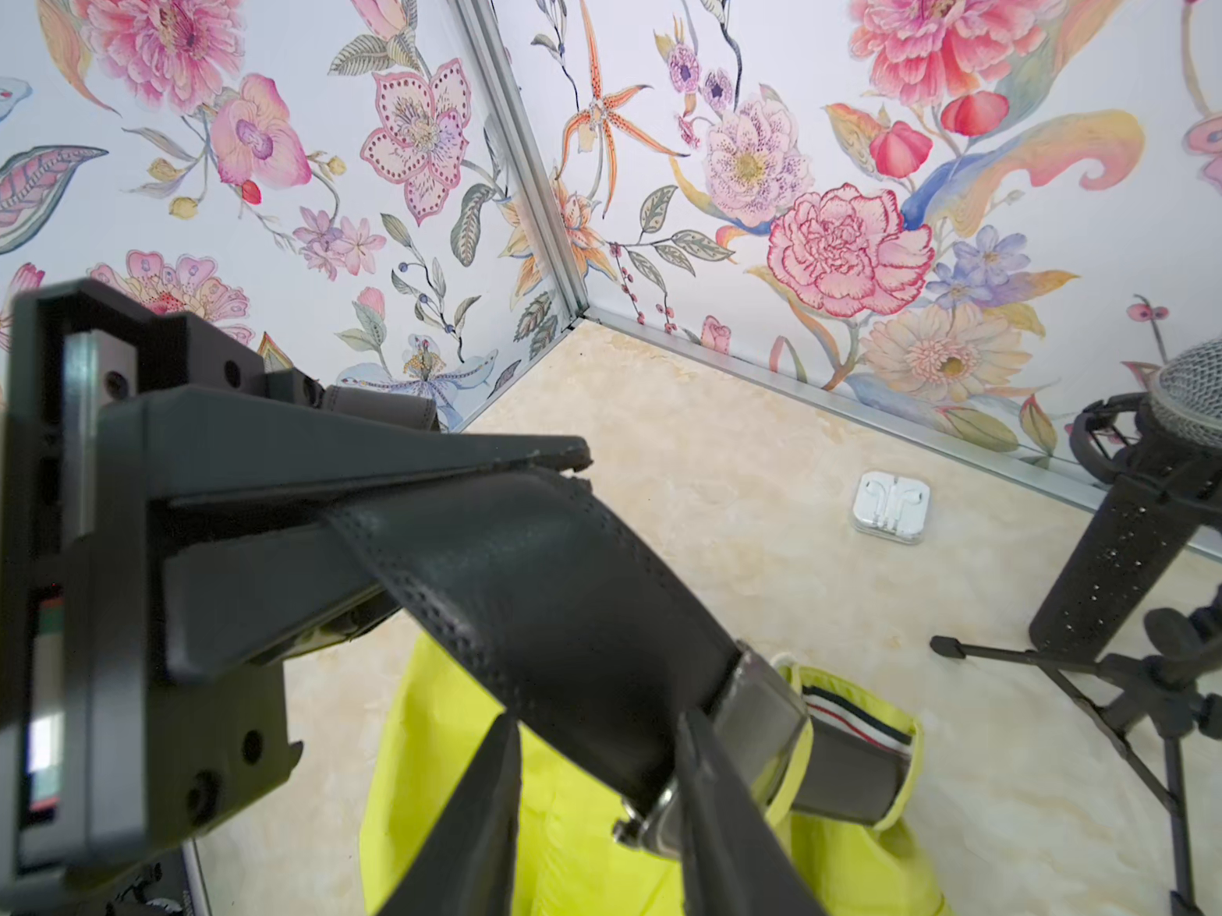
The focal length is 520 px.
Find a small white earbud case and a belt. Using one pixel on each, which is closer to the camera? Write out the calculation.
Small white earbud case: pixel (890, 506), depth ≈ 47.1 cm
Belt: pixel (554, 617), depth ≈ 8.7 cm
Depths: 8.7 < 47.1
Closer to the camera: belt
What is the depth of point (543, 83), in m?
0.628
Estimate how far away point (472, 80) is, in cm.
66.2
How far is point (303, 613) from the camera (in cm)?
8.9
